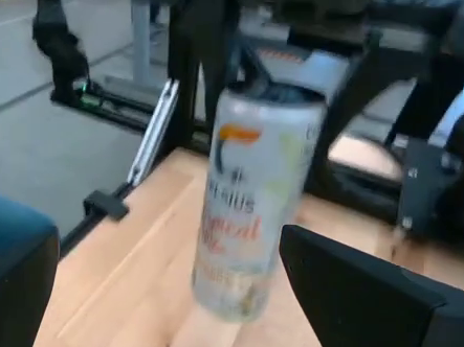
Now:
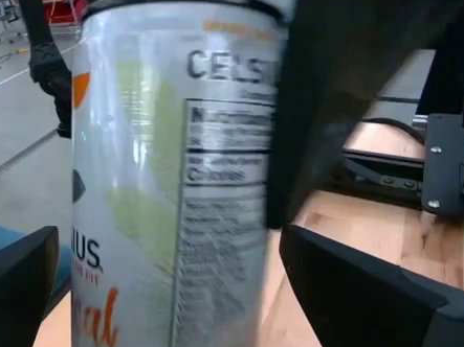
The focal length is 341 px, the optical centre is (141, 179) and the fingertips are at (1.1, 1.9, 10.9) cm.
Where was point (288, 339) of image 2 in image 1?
[268, 331]
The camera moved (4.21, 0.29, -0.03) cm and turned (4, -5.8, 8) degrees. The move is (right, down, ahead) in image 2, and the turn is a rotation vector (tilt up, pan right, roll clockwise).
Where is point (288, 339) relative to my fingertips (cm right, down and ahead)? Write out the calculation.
In image 1: (268, 331)
Lens distortion: small
With the camera's turn undone = (268, 331) rotated by (-4, 5.8, -8) degrees = (338, 345)
Shift in x = 338 - 288 = 50 px
Pixels from centre = 338 - 141 = 197 px
Depth = (focal length * move right - pixels from centre * move ahead) / shift = (341 * 4.21 - 197 * (-0.03)) / 50 = (1435.61 - (-5.91)) / 50 = 1441.52 / 50 = 28.8 cm
Right of the camera ≈ 12.6 cm
Down from the camera ≈ 13.7 cm
Offset = (right, down, depth) - fingertips = (12.6, 13.7, 28.8) - (1.1, 1.9, 10.9) = (11.5, 11.8, 17.9) cm
If I closed now, would that point be between the fingertips? no
